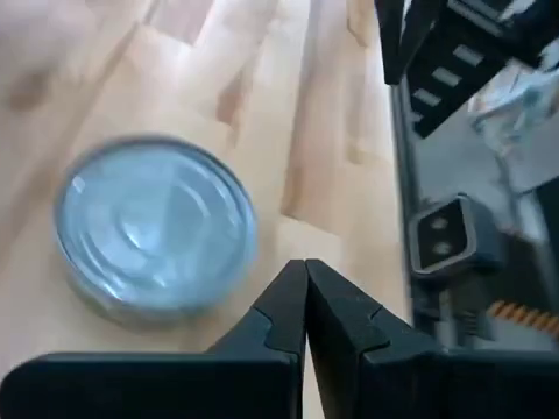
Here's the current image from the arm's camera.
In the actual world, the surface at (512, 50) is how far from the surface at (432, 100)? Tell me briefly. Looks like 4.9 inches.
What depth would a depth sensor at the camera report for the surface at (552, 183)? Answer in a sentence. The surface at (552, 183) sits about 77.8 inches away.
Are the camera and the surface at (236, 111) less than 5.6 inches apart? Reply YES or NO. NO
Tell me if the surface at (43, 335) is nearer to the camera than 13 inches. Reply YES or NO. YES
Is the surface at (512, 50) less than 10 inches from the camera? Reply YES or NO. NO
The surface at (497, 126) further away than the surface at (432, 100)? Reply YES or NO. YES
